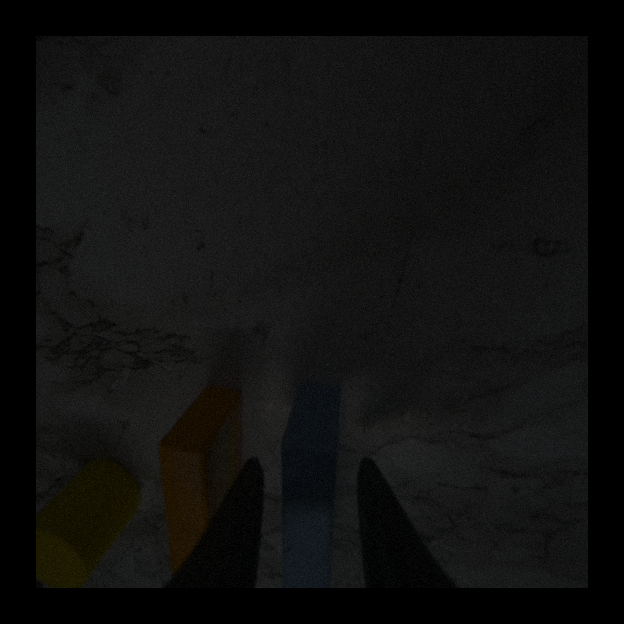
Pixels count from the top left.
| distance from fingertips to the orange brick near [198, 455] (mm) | 33 |
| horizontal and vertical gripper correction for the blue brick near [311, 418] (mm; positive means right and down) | (1, -18) |
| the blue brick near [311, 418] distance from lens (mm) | 91 |
